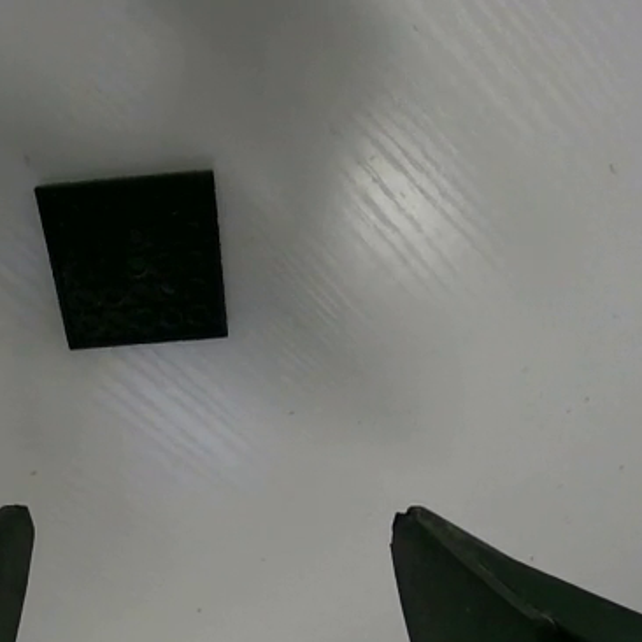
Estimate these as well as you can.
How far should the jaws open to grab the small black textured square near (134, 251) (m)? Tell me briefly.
Width-wise, the small black textured square near (134, 251) comes in at 0.048 m.
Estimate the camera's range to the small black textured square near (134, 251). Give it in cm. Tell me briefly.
In camera coordinates, the small black textured square near (134, 251) has a depth of 19.3 cm.
